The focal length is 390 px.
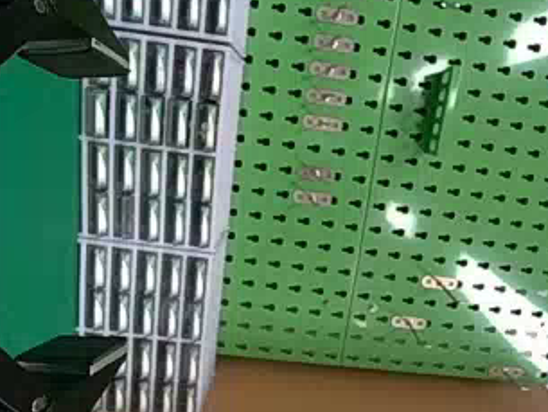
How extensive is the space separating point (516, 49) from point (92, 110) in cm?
76.5

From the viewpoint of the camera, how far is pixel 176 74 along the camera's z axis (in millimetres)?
607

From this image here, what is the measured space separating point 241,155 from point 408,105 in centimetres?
34.4

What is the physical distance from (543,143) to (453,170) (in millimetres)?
190

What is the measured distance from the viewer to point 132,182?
64.7cm

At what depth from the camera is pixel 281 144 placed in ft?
2.539

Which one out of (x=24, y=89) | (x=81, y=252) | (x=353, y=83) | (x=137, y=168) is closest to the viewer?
(x=24, y=89)

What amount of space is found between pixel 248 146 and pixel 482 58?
0.486 m

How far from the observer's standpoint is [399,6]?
0.706 meters

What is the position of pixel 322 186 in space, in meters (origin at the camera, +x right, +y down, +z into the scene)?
(0.100, -0.040, 0.784)

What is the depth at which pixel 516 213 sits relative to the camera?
768 millimetres

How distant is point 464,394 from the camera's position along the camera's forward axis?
82.3 cm

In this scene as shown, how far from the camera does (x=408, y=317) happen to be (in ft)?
2.722

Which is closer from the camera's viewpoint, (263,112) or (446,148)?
(446,148)

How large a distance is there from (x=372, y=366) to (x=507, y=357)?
312 mm

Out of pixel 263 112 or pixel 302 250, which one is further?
pixel 302 250

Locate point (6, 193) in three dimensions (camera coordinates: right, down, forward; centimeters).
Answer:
(-34.4, -1.6, 53.1)

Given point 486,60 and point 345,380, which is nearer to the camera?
point 486,60

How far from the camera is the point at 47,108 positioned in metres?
0.572

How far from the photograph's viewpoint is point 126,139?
0.631 metres

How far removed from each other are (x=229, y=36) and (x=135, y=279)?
423 millimetres

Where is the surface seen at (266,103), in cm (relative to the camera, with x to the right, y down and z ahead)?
(-1.2, -19.9, 75.9)

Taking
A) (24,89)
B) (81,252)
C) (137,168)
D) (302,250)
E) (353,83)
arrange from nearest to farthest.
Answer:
1. (24,89)
2. (137,168)
3. (81,252)
4. (353,83)
5. (302,250)
